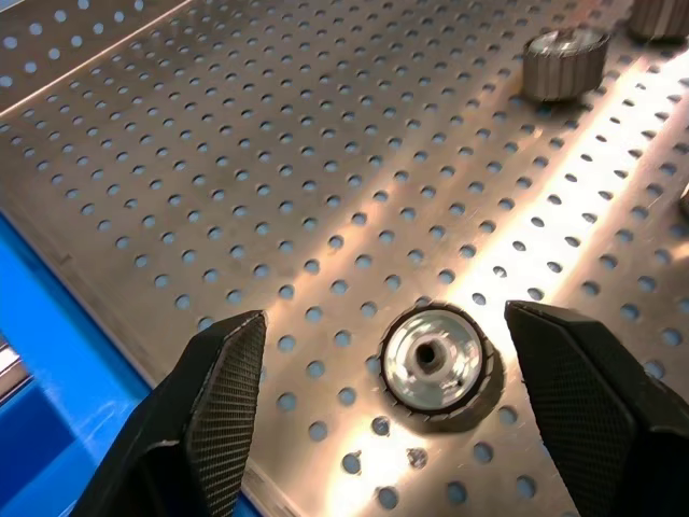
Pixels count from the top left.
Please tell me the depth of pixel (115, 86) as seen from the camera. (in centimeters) 24.9 cm
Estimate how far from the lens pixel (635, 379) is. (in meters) 0.065 m
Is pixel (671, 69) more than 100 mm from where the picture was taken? yep
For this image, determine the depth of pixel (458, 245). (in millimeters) 176 mm
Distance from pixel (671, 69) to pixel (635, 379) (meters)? 0.221 m
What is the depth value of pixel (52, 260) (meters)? 0.191 m
